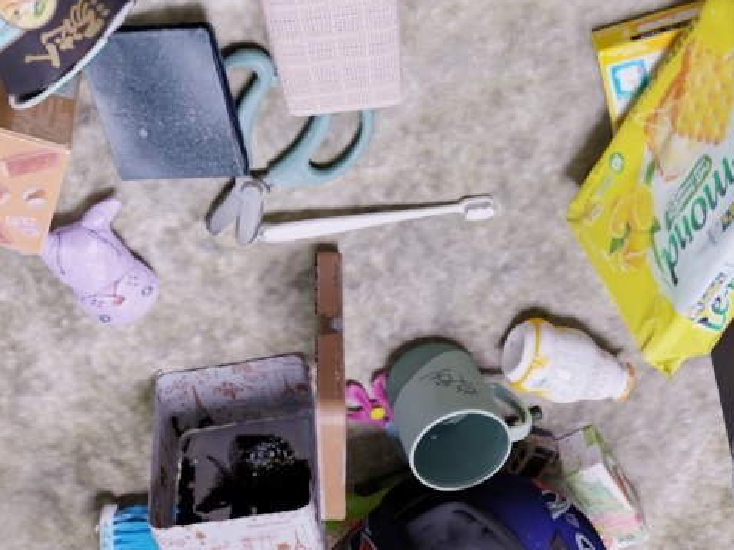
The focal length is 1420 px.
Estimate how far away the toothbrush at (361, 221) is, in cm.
107.1
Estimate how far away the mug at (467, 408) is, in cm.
116.8
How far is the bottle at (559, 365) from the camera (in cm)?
118.0
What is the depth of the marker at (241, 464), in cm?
125.3
